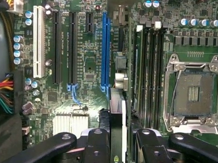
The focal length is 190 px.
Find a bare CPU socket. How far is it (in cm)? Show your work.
Pixel: (193, 94)
Edges: (191, 116), (196, 72)
Size in pixels = √((196 - 191)² + (116 - 72)²) = 44 px
Actual size ≈ 5.9 cm
Distance from the camera = focal length · actual size / size in pixels = 190 · 5.9 / 44 = 25.5 cm
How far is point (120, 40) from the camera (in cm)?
23.7
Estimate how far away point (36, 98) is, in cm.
24.2
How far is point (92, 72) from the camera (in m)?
0.242
